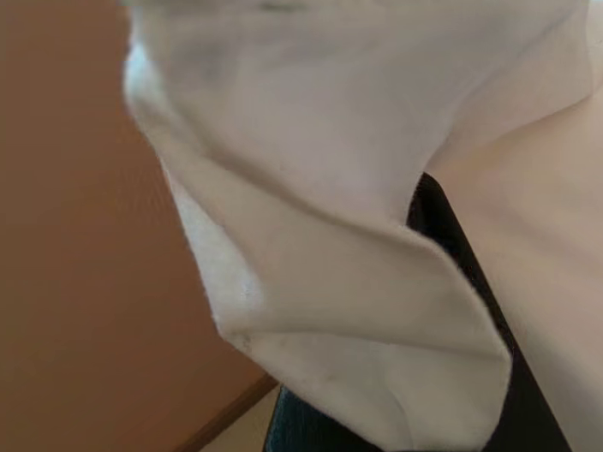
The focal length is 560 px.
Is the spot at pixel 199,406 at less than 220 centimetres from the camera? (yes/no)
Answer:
Yes
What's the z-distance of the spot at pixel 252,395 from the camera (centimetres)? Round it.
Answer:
That's 126 centimetres.
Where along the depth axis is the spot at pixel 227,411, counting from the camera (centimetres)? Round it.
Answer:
Maybe 124 centimetres.
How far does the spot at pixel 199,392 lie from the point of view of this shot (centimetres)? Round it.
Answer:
Somewhere near 118 centimetres.
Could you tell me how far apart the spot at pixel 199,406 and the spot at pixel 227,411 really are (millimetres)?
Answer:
The distance is about 75 millimetres.
